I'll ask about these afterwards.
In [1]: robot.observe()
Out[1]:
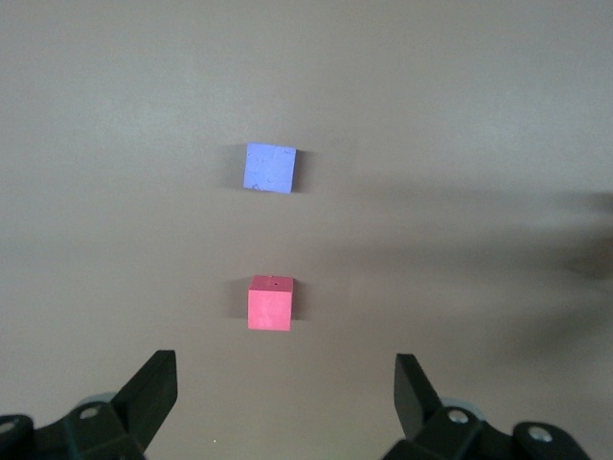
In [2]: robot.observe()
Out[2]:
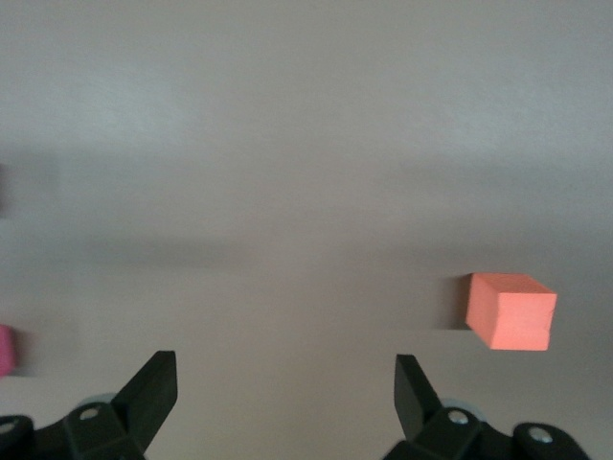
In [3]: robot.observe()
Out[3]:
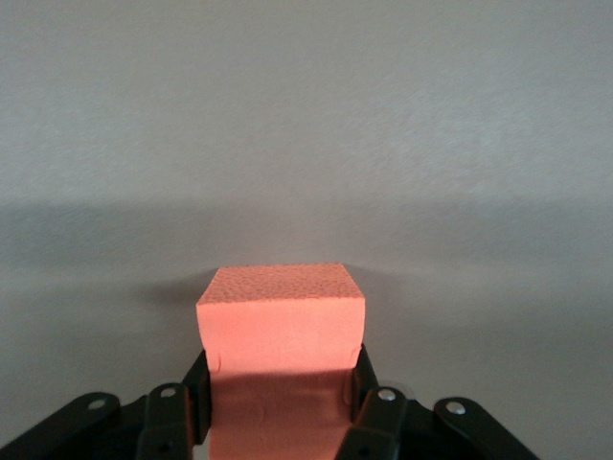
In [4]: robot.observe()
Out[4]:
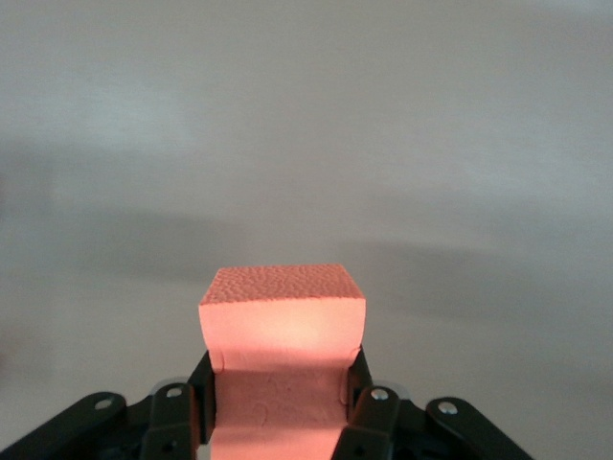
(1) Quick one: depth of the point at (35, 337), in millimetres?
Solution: approx. 402 mm
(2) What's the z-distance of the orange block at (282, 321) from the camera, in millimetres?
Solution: approx. 133 mm
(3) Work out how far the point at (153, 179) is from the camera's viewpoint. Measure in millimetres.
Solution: approx. 369 mm
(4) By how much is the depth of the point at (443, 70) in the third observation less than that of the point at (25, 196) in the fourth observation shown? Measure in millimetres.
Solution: 203 mm
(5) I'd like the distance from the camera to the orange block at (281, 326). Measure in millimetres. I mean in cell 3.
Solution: approx. 130 mm
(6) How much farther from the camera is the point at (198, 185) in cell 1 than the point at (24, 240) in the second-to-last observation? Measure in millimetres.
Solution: 369 mm
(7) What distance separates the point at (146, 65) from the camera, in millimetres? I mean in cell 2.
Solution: approx. 367 mm
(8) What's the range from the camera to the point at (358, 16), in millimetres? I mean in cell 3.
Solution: approx. 166 mm
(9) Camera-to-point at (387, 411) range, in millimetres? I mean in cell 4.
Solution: approx. 107 mm
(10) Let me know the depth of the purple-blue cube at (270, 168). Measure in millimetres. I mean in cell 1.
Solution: approx. 477 mm
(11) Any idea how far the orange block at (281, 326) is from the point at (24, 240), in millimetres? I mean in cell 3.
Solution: approx. 131 mm
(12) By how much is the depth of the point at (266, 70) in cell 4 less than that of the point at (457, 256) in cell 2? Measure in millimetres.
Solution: 63 mm
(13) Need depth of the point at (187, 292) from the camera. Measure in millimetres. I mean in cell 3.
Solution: approx. 177 mm
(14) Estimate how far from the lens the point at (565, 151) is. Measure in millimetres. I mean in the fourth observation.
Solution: approx. 360 mm
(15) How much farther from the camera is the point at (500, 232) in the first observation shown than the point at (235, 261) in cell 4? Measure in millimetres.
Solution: 175 mm
